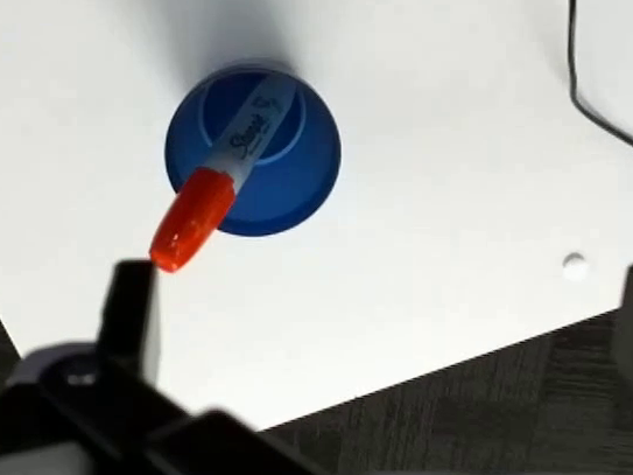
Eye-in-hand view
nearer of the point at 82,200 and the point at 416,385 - The point at 82,200
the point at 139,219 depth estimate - 0.46 m
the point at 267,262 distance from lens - 0.47 m
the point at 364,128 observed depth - 0.45 m
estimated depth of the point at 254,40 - 0.43 m
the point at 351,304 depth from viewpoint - 0.48 m
